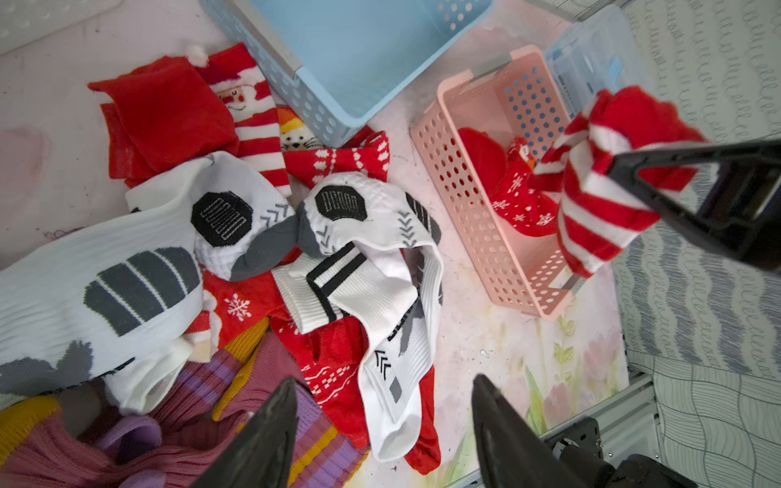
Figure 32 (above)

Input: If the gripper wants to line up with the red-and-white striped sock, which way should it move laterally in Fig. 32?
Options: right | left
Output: left
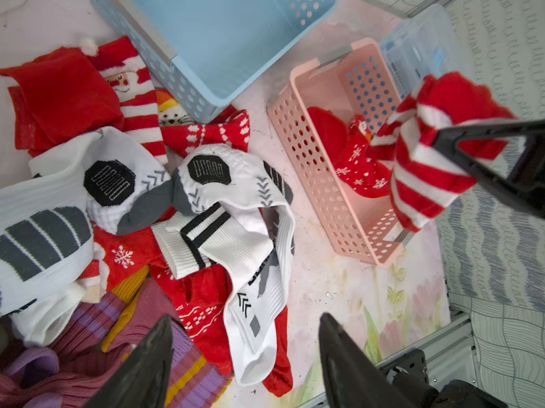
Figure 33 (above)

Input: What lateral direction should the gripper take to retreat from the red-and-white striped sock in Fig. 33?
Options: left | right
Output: right
